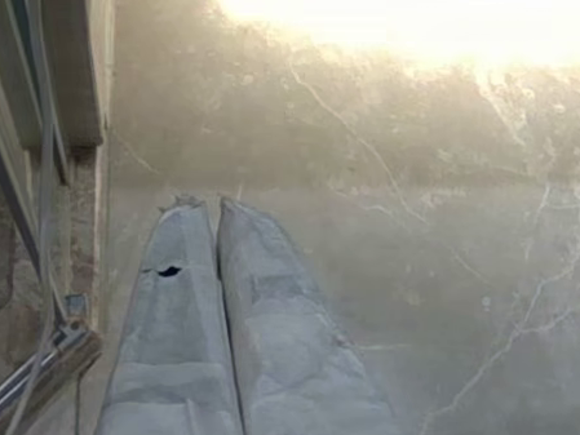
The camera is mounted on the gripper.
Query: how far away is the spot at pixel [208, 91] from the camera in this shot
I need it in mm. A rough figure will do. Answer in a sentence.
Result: I'd say 748 millimetres.
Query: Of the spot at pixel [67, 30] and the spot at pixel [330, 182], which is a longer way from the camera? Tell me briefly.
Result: The spot at pixel [330, 182].
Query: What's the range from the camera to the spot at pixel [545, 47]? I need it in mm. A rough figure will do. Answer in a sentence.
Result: The camera is 805 millimetres from the spot at pixel [545, 47].
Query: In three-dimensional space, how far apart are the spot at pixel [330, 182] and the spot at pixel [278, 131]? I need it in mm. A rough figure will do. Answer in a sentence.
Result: It's about 64 millimetres.
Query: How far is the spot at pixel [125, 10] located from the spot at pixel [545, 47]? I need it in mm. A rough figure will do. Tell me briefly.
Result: ~377 millimetres
